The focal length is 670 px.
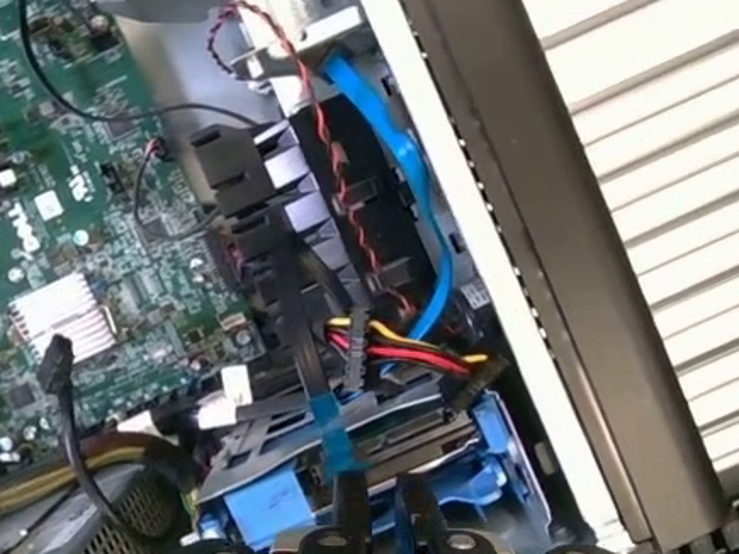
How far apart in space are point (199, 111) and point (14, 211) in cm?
11.6

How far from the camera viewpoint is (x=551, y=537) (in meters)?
0.239

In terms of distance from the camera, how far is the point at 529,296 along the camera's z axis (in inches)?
8.61

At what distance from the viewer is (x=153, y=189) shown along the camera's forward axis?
36.1 cm

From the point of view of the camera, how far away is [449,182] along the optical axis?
215mm

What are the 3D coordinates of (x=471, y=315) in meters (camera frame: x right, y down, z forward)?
(0.037, 0.014, 0.248)

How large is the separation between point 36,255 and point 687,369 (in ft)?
1.251

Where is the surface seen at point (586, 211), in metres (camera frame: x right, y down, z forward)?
(0.069, -0.021, 0.219)

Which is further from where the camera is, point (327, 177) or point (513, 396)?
point (327, 177)

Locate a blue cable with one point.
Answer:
(413, 175)

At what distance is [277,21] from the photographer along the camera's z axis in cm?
27.9

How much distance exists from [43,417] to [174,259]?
11.7 centimetres

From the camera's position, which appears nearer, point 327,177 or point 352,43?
point 352,43

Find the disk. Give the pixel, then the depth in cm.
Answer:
[423, 444], 23.8 cm

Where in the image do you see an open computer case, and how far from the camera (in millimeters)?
[518,180], 215 millimeters

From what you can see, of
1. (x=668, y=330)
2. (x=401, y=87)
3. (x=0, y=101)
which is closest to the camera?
(x=401, y=87)

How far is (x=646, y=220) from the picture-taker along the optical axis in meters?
0.395

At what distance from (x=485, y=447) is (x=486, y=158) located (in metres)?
0.118

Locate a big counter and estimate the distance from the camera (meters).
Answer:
(705, 99), 0.391 meters

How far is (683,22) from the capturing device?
15.28 inches

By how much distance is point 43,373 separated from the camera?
31.0 cm
